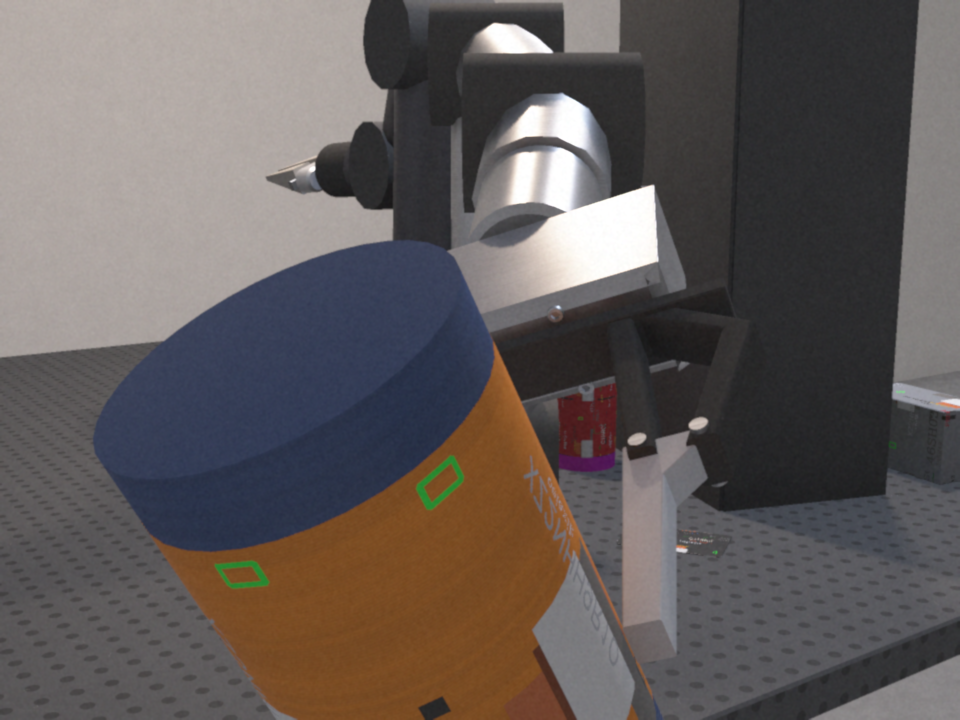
Give me the range from the camera to the box located at (925, 434). (Unit: cm) A rough figure will do. Reply in plain English. The box located at (925, 434) sits about 112 centimeters away.
The spot at (908, 376) is how far from the box located at (925, 434)? (Unit: cm) A rough figure will do. Reply in plain English. roughly 440 centimeters
The spot at (670, 9) — depth? (Unit: cm) A rough figure will do. Reply in plain English. The depth is 106 centimeters.
Estimate depth: the spot at (898, 386). (Unit: cm) A rough figure will do. Reply in plain English. Approximately 121 centimeters.
What's the straight distance from the spot at (845, 356) over to the spot at (675, 432)? (Unit: cm) A rough figure will do. Reply in plain English. roughly 17 centimeters
Estimate how far the spot at (670, 9) lies from the spot at (898, 386) in the physical scene. (Unit: cm) A rough figure will do. Reply in plain English. The distance is about 46 centimeters.
Distance from the spot at (609, 389) to the spot at (902, 362)? (Unit: cm) A rough figure will do. Reply in plain English. I'd say 444 centimeters.
